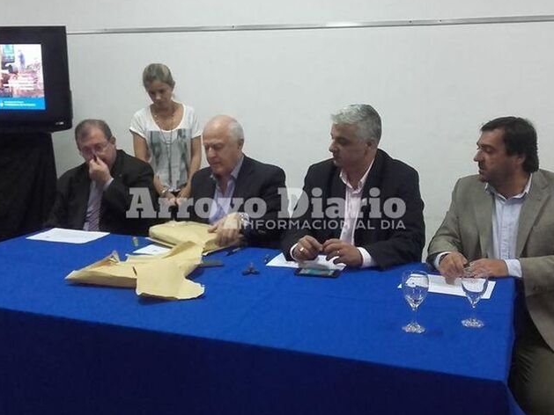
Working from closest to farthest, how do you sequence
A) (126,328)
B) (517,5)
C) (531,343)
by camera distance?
(126,328) → (531,343) → (517,5)

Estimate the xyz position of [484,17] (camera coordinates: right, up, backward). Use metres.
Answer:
(1.10, 1.01, -3.12)

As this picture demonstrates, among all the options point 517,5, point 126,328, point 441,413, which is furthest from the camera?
point 517,5

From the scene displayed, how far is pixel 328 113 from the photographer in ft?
11.5

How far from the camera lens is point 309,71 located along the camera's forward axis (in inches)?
137

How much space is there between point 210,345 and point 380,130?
125cm

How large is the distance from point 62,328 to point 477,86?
253 centimetres

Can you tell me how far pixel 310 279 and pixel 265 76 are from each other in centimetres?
201

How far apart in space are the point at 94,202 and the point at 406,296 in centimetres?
192

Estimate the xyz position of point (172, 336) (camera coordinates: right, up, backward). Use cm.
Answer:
(-26, -32, -145)

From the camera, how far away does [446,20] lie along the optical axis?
318 centimetres

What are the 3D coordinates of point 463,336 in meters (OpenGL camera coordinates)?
(0.44, -0.31, -1.40)

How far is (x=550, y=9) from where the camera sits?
3.02 m

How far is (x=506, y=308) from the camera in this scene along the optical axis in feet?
5.20

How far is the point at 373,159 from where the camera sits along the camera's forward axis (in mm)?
2344

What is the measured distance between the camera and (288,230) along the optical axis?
2.37 meters

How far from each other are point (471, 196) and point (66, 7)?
3.10 meters

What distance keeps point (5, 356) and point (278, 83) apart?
2.37 meters

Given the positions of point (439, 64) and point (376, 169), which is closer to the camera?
point (376, 169)

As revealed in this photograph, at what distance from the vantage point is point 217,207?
273cm

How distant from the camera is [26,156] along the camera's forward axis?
12.8 ft

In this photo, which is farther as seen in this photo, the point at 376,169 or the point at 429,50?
the point at 429,50

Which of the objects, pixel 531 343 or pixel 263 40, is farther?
pixel 263 40
